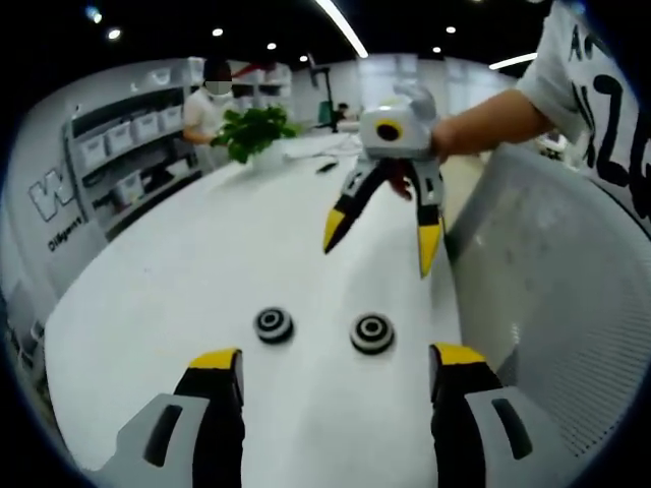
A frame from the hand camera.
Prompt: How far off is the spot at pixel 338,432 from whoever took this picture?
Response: It's 131 millimeters away.

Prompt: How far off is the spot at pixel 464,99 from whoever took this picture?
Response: It's 3399 millimeters away.

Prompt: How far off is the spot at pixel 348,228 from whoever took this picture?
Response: It's 245 millimeters away.

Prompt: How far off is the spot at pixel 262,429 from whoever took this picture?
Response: It's 134 millimeters away.

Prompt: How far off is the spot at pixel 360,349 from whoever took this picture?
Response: It's 190 millimeters away.

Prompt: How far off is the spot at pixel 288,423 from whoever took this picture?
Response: It's 139 millimeters away.

